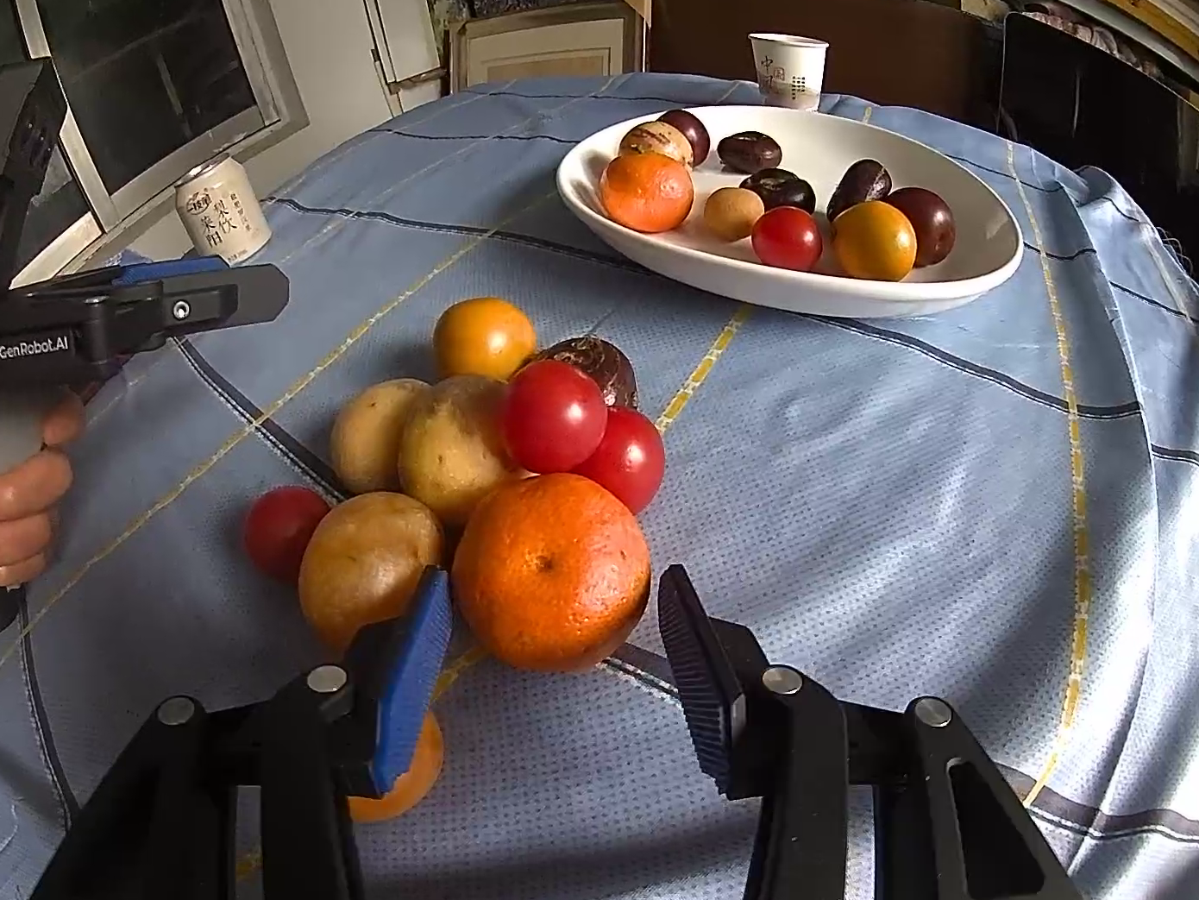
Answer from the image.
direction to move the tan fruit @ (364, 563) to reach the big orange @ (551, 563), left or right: right
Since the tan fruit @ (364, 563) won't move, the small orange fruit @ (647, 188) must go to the left in the image to meet it.
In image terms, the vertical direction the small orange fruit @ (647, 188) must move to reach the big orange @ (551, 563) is down.
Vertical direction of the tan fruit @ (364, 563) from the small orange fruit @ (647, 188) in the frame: down
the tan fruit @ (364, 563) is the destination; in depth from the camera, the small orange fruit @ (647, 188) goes closer
